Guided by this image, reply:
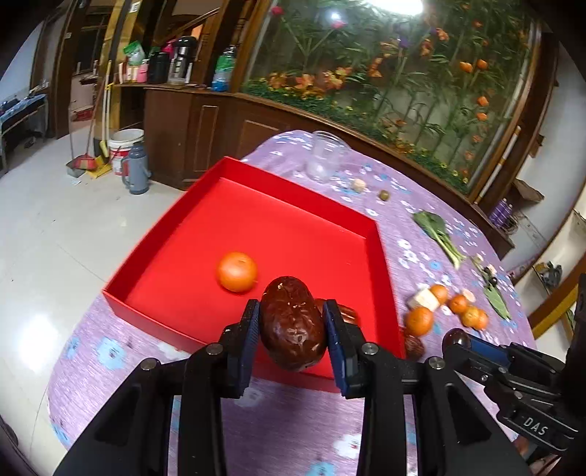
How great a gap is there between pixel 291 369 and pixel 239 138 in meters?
1.48

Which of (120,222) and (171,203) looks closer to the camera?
(120,222)

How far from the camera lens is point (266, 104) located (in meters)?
1.13

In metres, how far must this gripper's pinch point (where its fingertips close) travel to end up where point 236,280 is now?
0.06

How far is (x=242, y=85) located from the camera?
3.728 ft

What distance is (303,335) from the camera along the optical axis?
96 mm

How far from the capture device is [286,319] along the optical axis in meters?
0.10

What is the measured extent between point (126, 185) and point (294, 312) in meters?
1.80

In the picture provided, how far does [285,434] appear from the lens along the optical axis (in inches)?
4.65

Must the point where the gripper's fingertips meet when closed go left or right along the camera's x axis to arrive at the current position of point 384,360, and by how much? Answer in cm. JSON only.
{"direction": "right", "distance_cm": 3.4}

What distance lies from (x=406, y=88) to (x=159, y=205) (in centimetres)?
175.4

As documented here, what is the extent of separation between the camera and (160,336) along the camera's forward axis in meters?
0.13

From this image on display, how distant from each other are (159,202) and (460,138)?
2.12m

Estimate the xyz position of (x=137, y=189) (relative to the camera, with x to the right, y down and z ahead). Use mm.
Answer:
(-1086, -401, 1271)

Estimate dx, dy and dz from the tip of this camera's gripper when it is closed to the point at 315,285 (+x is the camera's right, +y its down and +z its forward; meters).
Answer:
(0.024, 0.005, 0.097)

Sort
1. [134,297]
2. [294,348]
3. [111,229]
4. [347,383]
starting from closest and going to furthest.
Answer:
[347,383], [294,348], [134,297], [111,229]

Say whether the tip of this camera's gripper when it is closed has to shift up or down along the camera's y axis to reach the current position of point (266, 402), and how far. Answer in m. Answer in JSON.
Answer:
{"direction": "down", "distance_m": 0.078}

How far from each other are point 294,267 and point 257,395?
133mm

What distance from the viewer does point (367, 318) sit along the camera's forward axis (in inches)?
8.69

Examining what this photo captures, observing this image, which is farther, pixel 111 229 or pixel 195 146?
pixel 195 146

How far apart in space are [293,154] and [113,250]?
112.8 cm

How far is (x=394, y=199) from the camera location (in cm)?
51.0

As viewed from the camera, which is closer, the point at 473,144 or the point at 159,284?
the point at 159,284

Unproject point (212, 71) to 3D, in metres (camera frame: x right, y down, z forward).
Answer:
(-0.509, -1.114, 1.039)

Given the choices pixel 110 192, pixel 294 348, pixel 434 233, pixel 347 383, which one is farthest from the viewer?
pixel 110 192

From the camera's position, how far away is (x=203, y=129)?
1233 mm

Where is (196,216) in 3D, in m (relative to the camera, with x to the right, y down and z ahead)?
(-0.104, -0.032, 0.227)
